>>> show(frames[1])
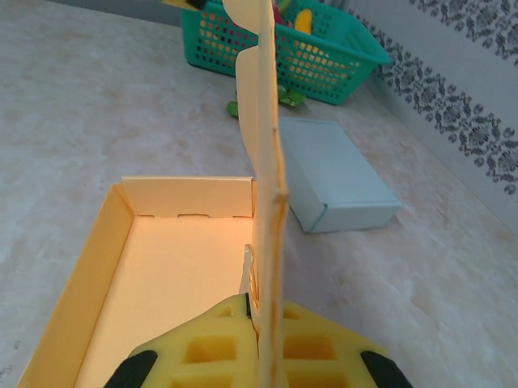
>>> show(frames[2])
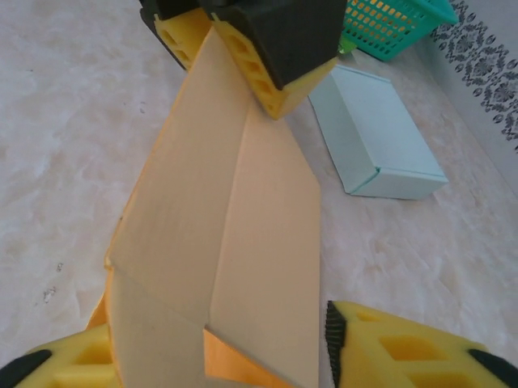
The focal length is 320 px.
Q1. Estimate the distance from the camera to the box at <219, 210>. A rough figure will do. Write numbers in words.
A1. Four inches

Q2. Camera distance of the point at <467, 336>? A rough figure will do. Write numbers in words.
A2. Eleven inches

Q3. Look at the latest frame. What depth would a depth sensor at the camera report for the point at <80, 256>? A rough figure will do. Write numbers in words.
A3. Seven inches

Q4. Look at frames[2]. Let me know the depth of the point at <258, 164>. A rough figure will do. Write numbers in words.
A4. Six inches

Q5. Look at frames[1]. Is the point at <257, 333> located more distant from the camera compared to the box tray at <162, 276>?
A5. No

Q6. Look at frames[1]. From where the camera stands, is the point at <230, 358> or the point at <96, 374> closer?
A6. The point at <230, 358>

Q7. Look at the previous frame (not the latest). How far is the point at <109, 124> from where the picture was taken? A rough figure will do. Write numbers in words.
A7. Fourteen inches

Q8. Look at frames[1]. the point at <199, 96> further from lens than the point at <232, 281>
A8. Yes

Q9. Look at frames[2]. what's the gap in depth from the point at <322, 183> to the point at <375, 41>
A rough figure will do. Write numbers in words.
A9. Seven inches

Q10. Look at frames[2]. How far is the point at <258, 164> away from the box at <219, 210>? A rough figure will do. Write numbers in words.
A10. Two inches

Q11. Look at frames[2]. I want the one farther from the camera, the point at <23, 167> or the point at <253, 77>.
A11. The point at <23, 167>

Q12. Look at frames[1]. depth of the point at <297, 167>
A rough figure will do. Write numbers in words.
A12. Thirteen inches

